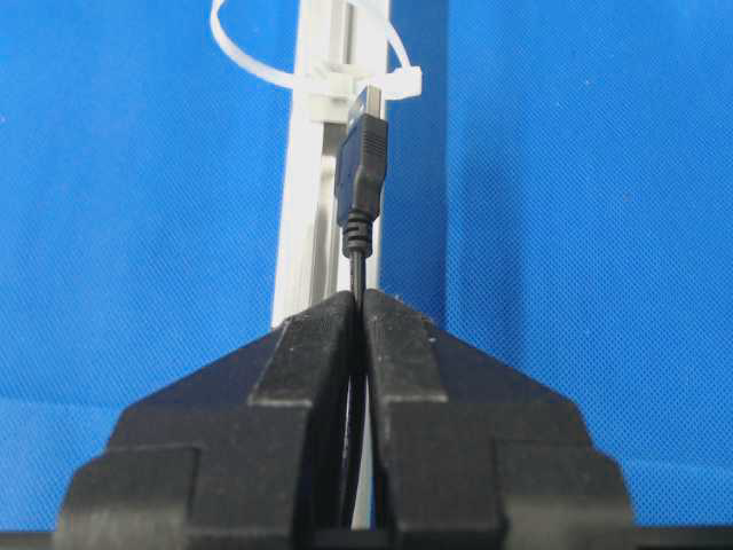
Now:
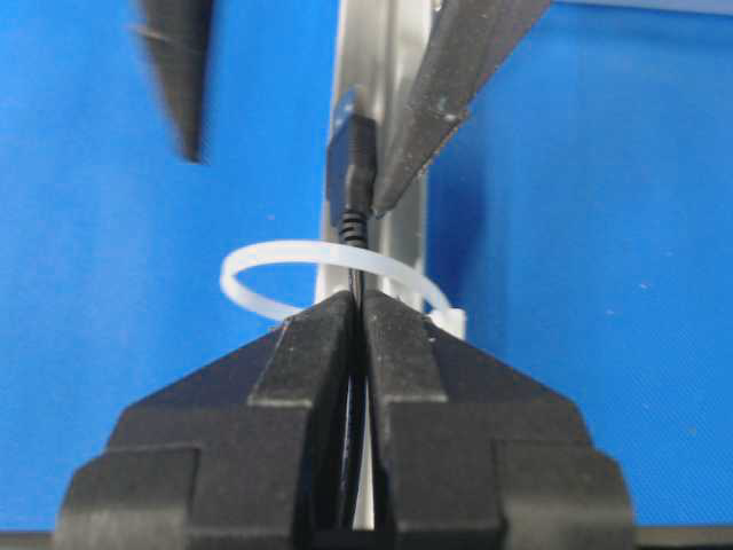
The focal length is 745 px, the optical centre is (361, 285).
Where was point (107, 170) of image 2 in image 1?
out of view
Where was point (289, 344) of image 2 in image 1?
on the gripper
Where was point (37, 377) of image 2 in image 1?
[54, 163]
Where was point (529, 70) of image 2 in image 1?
out of view
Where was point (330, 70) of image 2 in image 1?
out of view
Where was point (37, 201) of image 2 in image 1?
[48, 22]
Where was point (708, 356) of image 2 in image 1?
[644, 139]
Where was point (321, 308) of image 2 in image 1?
on the gripper
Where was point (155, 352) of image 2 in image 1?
[157, 142]
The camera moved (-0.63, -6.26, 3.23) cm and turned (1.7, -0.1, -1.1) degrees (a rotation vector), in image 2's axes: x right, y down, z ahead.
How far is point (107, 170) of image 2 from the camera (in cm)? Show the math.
Match in image 1: out of view, so can't triangulate
Depth ≈ 24.7 cm
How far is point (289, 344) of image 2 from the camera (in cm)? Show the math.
Match in image 1: it moves with the camera, so can't triangulate
Depth ≈ 11.5 cm
